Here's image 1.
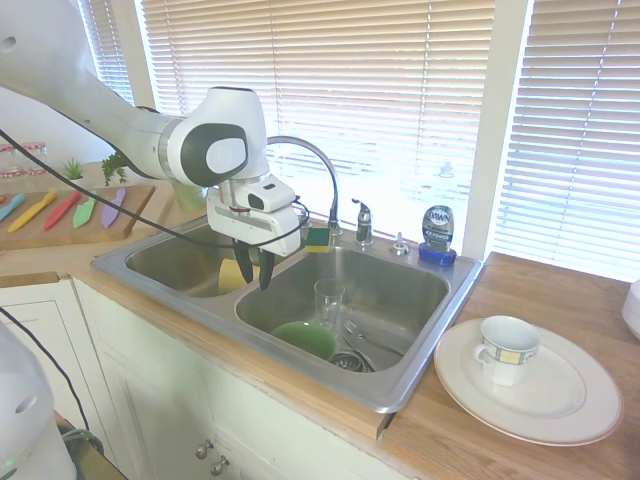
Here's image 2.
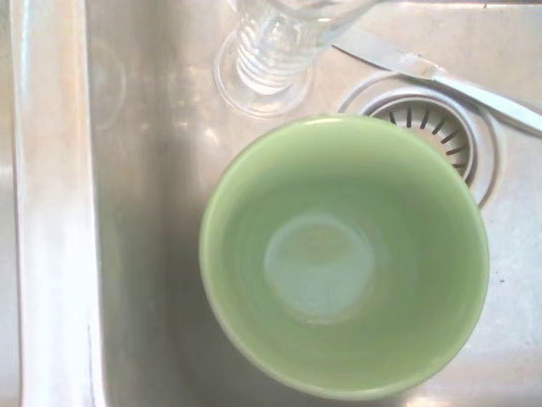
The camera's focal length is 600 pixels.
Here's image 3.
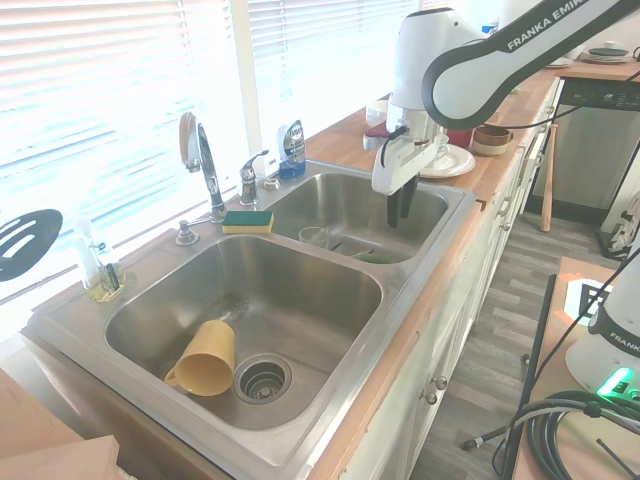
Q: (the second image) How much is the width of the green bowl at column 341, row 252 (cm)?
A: 15.7 cm
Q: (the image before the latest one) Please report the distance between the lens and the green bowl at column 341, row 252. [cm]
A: 40.4 cm
